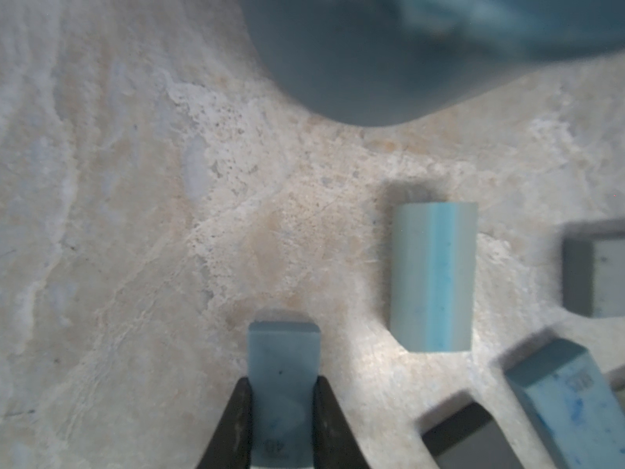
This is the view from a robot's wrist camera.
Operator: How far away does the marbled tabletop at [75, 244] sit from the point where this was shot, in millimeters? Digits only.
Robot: 84
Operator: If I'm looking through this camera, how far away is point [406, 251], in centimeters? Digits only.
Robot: 8.9
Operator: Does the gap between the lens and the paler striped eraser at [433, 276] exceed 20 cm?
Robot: no
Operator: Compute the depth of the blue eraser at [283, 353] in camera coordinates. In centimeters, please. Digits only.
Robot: 8.5
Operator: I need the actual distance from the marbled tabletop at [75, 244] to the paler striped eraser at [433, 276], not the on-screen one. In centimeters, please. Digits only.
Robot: 12.1
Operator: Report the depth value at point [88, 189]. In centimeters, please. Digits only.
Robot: 8.4
